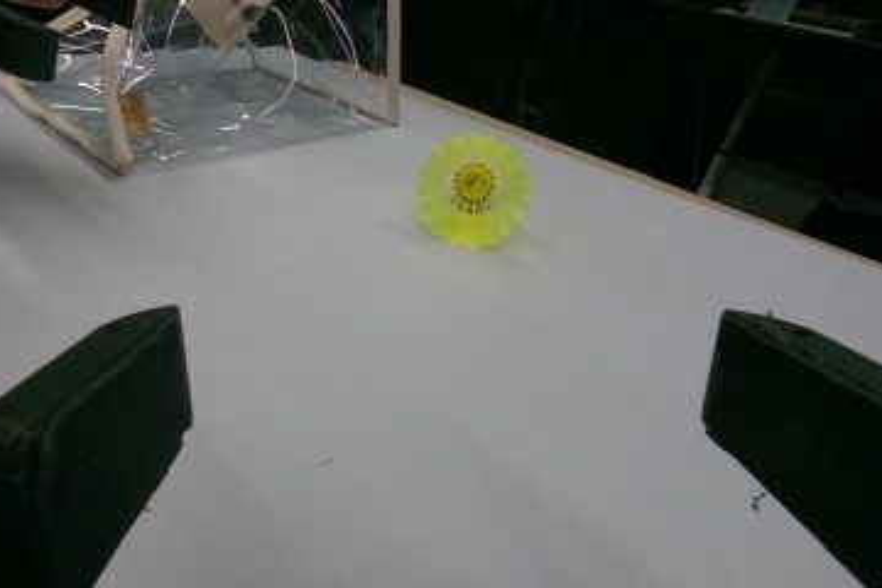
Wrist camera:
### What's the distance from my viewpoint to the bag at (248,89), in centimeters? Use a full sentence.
Relative to the camera, the bag at (248,89) sits at a depth of 48.1 cm.

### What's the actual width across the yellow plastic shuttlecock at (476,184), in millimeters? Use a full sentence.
The yellow plastic shuttlecock at (476,184) measures 61 mm across.

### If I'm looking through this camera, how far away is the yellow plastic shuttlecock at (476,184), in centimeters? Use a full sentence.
Measured from the camera, the yellow plastic shuttlecock at (476,184) is 30.6 cm away.

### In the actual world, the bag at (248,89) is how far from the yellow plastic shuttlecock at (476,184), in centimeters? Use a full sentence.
Measured in 3D, the distance from the bag at (248,89) to the yellow plastic shuttlecock at (476,184) is 28.0 cm.

